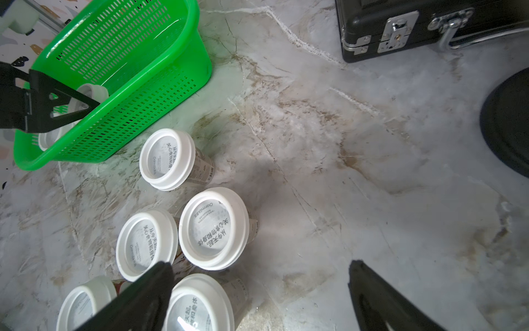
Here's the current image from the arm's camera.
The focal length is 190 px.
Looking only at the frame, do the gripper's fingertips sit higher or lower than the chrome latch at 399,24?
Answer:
Lower.
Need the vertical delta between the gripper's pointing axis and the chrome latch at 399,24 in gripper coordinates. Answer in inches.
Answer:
Up by 4.8 in.
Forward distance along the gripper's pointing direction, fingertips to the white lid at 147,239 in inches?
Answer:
~3.3 in.
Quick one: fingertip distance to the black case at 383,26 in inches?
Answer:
~9.8 in.
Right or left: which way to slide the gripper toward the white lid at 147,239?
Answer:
Left.
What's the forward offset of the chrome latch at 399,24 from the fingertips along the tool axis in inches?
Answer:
~6.7 in.
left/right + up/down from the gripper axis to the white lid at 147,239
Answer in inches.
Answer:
Left by 4.9 in and down by 2.8 in.
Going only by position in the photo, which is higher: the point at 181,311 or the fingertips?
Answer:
The fingertips.
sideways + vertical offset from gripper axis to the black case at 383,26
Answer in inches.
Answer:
Right by 5.1 in and up by 4.8 in.
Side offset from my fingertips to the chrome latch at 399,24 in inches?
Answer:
Right by 5.6 in.
